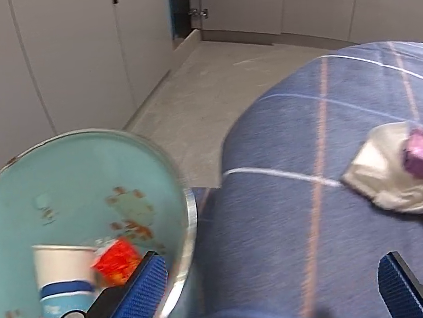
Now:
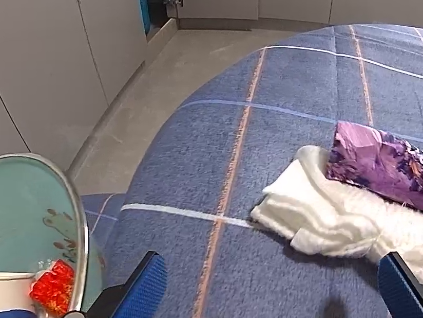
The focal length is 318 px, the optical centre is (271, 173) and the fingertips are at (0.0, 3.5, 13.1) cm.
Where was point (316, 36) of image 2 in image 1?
[363, 49]
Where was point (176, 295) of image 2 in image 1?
[291, 235]
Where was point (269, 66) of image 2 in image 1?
[332, 70]
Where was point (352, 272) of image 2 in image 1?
[417, 224]
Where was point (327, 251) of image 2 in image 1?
[401, 207]
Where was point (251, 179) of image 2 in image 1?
[336, 153]
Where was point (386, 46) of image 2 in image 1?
[420, 60]
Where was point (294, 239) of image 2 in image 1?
[376, 198]
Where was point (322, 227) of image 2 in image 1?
[398, 190]
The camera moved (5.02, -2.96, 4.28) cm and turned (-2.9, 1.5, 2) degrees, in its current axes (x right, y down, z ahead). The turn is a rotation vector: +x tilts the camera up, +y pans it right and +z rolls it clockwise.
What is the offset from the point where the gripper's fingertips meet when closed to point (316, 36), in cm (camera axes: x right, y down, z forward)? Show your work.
Same point in image 1: (363, 49)
Lens distortion: too large to triangulate
Estimated depth ≈ 29.7 cm
Right of the camera ≈ 4.5 cm
Down from the camera ≈ -13.8 cm
From the fingertips = (right, down, depth) − fingertips = (4.5, -13.8, 29.7) − (0.0, 3.5, 13.1) = (4.5, -17.3, 16.6) cm
Between the fingers? no
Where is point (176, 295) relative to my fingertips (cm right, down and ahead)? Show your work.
Same point in image 1: (291, 235)
Lens distortion: too large to triangulate
Estimated depth ≈ 12.8 cm
Right of the camera ≈ -4.2 cm
Down from the camera ≈ 5.4 cm
From the fingertips = (right, down, depth) − fingertips = (-4.2, 5.4, 12.8) − (0.0, 3.5, 13.1) = (-4.2, 1.9, -0.3) cm
Between the fingers? maybe
